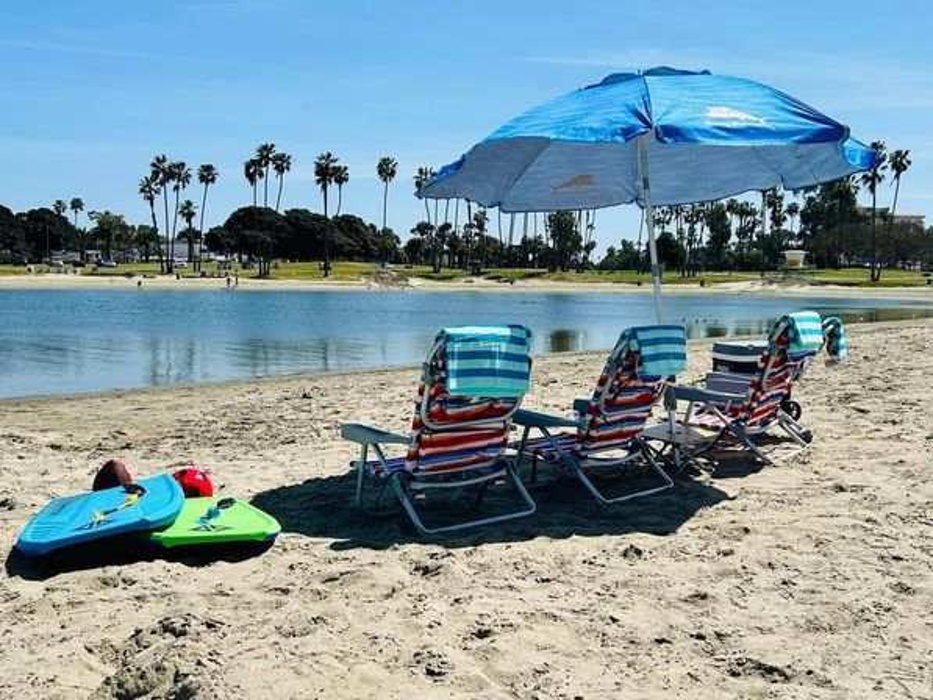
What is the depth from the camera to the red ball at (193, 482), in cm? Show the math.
Edges: (175, 479), (211, 479)
Real span across the view: about 22.7 cm
Span in the image = 211 - 175 = 36 px
Focal length: about 910 px
Depth = focal length * real span / span in the image = 910 * 22.7 / 36 = 573.8 cm
